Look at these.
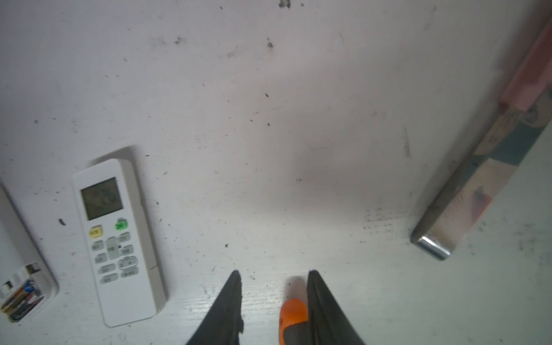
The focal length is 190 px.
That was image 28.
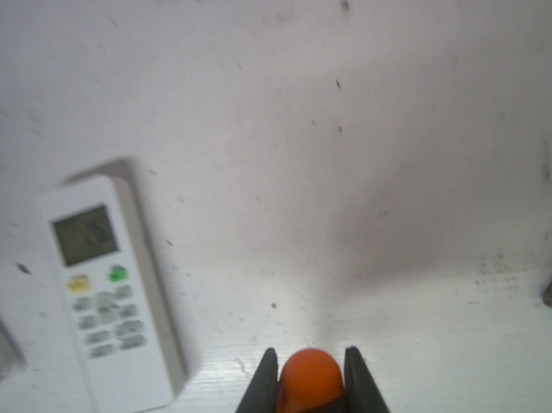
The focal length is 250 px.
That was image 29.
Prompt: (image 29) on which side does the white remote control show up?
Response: left

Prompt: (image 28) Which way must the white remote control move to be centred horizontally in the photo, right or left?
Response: right

